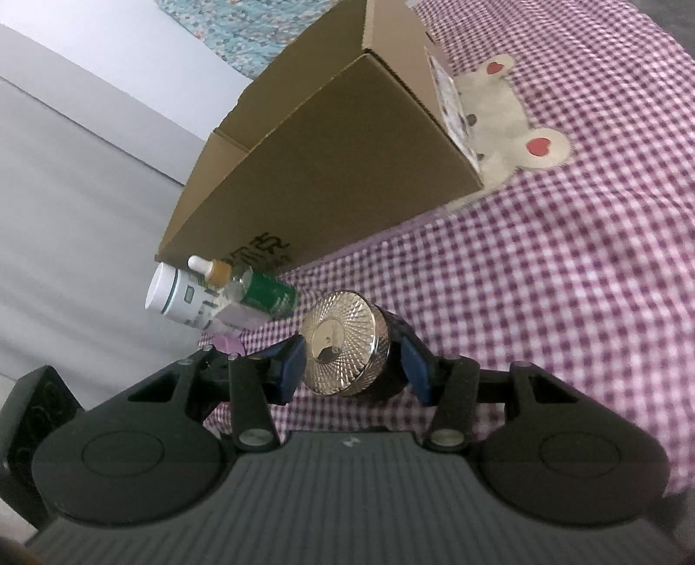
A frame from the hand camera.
camera to pixel (x=331, y=403) distance pls
In cm, please. Number only.
23.6
Estimate how far from the lens pixel (x=230, y=42) is. In cm, please. Number only.
115.2
Compute the norm of the vector from pixel (x=391, y=289) to pixel (x=230, y=42). In cm, please. Number only.
152.9
In three-dimensional space, how far apart are pixel (x=506, y=266) and pixel (x=566, y=420)? In cm, please. Number only.
14.5
How far is pixel (x=475, y=195) from me, looking through this camera? In cm, please. Number only.
21.9
With pixel (x=566, y=420) as zero, what's the depth of pixel (x=391, y=289)? In cm, please. Number only.
19.0
Which has the larger depth value, pixel (x=221, y=218) or pixel (x=506, y=266)?
pixel (x=221, y=218)
